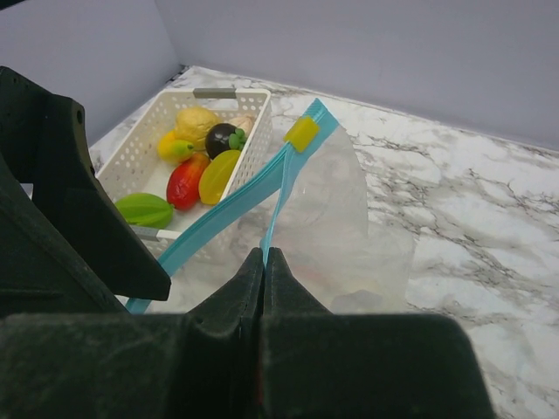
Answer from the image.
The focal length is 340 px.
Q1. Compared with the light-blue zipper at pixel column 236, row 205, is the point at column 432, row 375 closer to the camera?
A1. yep

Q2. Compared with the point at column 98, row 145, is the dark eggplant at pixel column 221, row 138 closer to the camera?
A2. yep

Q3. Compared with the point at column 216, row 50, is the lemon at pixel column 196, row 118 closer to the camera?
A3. yep

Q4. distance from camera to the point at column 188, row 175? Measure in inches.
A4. I'd say 20.0 in.

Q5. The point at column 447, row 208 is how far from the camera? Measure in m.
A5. It's 0.465 m away.

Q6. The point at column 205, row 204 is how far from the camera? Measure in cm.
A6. About 51.7 cm.

